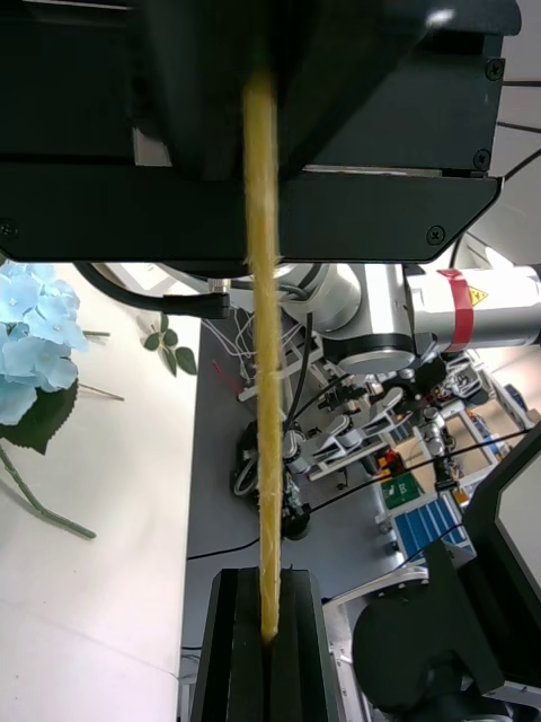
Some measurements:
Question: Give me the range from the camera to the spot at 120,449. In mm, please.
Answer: 540 mm

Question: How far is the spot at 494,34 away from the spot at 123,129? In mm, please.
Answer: 79 mm

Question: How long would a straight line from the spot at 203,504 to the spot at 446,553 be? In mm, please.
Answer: 1799 mm

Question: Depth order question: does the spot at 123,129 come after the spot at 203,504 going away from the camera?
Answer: no

